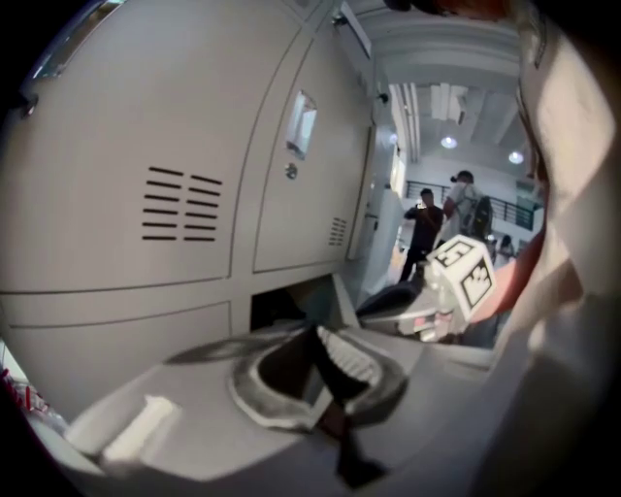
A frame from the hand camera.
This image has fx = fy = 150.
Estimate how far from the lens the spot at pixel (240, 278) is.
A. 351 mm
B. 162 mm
B
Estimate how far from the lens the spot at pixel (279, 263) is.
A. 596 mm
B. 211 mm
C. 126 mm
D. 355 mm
B
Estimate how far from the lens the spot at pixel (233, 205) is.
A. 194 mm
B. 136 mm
B
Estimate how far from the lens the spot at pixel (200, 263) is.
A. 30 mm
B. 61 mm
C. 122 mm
C
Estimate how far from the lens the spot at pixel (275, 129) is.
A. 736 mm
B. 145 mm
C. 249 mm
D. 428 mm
B
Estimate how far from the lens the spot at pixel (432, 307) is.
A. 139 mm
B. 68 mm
A
